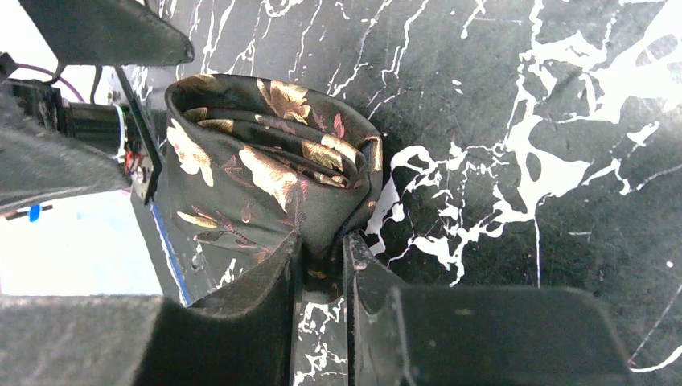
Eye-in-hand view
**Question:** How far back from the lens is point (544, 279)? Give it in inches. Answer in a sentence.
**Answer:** Point (544, 279) is at a depth of 4.6 inches.

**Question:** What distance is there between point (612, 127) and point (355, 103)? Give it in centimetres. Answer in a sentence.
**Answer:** The straight-line distance between point (612, 127) and point (355, 103) is 10.5 centimetres.

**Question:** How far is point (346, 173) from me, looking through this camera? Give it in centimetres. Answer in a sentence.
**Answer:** The camera is separated from point (346, 173) by 15.1 centimetres.

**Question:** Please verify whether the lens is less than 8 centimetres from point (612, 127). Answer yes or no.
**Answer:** No.

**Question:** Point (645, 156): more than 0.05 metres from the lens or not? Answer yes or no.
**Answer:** Yes.

